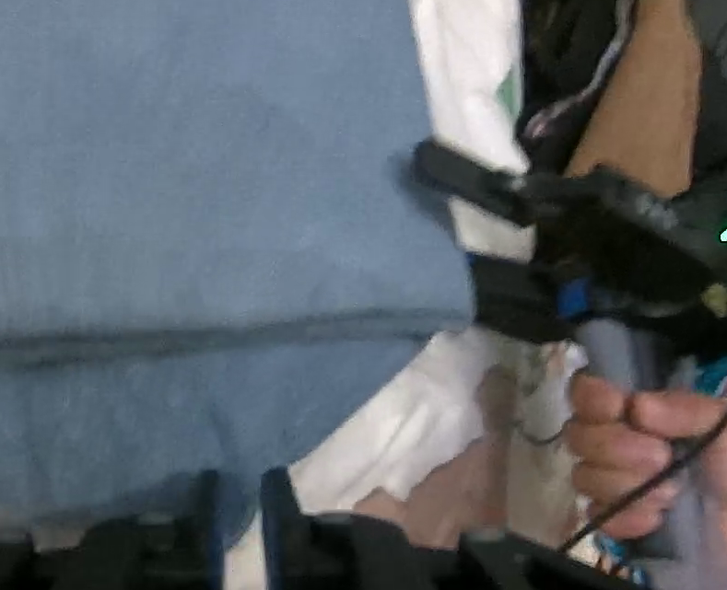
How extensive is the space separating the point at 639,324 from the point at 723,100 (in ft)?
1.873

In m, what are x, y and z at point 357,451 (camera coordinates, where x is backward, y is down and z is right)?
(-0.246, 0.057, -0.001)

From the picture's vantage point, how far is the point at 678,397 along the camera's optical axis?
0.280 metres

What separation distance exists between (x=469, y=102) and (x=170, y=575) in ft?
0.965

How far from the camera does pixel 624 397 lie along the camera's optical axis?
0.280 m

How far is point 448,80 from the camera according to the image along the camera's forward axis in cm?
32.6

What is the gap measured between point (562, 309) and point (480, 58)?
149 millimetres

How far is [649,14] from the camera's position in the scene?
360 millimetres

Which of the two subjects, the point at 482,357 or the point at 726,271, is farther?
the point at 482,357

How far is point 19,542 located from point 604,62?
0.384 meters

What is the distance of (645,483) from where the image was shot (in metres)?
0.271

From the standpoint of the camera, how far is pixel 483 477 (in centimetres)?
34.3

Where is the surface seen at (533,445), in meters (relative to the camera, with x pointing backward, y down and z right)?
(-0.408, 0.090, 0.107)

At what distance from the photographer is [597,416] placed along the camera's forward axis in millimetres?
284

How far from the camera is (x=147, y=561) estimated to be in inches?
3.61

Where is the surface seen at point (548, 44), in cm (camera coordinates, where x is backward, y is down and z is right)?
(-39.6, -15.3, 11.9)

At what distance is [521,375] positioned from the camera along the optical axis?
1.265 ft

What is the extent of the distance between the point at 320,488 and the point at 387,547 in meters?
0.133

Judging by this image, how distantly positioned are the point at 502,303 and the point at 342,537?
0.197 metres
